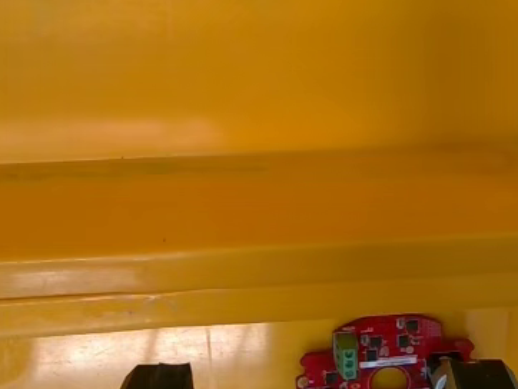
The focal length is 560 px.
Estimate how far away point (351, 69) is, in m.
0.23
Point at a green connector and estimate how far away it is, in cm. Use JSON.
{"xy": [344, 346], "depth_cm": 26.8}
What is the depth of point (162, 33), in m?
0.22
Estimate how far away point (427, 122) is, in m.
0.24
